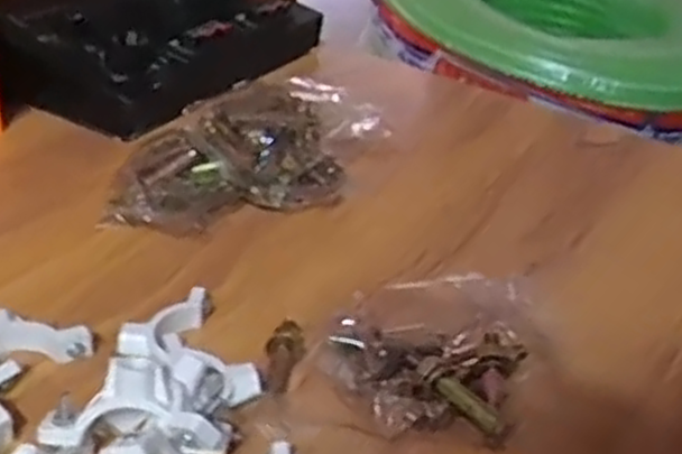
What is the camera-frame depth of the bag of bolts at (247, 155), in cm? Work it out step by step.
Opposite edges: (111, 189), (390, 132)
Actual span across the view ~ 22.0 cm
Apparent span = sqrt((390 - 111)**2 + (189 - 132)**2) = 285 px
Focal length ~ 870 px
Depth = focal length * actual span / apparent span = 870 * 22.0 / 285 = 67.2 cm
